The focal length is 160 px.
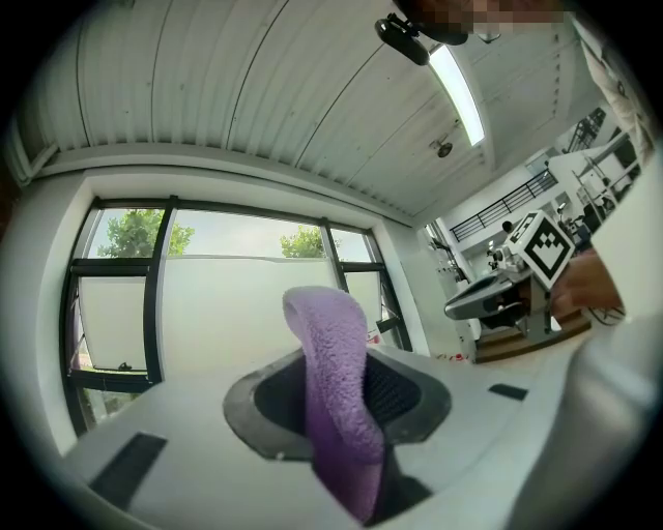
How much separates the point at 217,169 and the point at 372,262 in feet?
7.511

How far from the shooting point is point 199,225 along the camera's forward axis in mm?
1174

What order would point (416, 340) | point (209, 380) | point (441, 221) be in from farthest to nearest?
point (441, 221), point (416, 340), point (209, 380)

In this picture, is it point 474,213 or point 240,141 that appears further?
point 474,213

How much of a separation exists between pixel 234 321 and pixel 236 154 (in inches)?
57.99

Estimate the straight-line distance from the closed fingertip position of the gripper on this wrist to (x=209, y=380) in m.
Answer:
1.345

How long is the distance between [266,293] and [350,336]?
4.500ft

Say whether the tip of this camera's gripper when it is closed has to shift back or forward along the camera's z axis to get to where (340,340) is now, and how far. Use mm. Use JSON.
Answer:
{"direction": "back", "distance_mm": 32}

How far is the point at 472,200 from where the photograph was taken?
5462mm

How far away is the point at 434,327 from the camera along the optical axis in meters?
1.692

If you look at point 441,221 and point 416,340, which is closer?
point 416,340

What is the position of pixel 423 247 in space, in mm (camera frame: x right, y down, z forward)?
(1962, -373, 3109)

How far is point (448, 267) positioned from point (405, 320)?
1063 mm

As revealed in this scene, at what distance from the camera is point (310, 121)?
109.9 cm

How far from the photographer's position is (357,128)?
1.244 m

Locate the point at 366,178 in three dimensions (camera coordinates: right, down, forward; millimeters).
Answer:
(448, -1168, 1920)

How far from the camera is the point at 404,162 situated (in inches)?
68.12

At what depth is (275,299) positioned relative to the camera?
132.3cm

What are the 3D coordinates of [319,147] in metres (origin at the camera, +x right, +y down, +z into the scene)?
(-0.137, -1.209, 1.376)

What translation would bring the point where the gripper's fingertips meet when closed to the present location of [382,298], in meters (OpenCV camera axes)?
(0.724, 0.443, 2.096)

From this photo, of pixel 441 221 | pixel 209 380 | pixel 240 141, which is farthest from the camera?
pixel 441 221

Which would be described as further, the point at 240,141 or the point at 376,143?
the point at 376,143

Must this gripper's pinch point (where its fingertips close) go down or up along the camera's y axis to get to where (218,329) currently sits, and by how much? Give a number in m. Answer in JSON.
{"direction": "down", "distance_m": 0.433}

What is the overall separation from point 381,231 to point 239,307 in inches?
85.19

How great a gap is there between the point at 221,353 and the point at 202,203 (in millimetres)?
1362

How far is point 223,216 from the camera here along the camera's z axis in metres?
1.345

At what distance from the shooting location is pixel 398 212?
271.9cm
